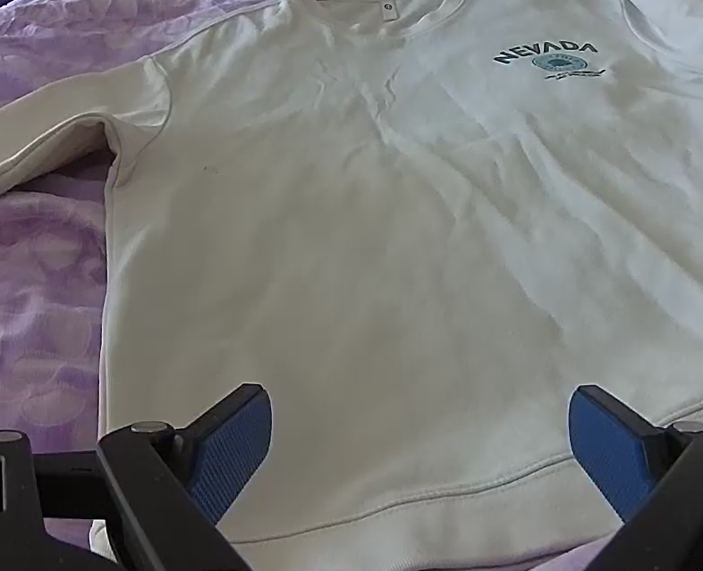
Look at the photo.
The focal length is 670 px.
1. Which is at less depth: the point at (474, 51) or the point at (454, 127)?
The point at (454, 127)
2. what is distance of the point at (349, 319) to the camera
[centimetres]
~33.6 cm
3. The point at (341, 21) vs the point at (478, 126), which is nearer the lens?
The point at (478, 126)
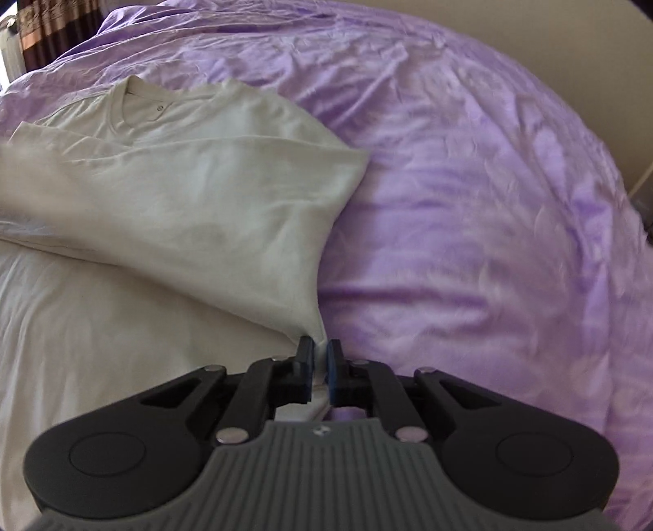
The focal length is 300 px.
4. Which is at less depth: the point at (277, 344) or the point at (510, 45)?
The point at (277, 344)
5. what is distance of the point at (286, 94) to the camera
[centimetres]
~32.2 cm
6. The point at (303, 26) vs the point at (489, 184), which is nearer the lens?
The point at (489, 184)
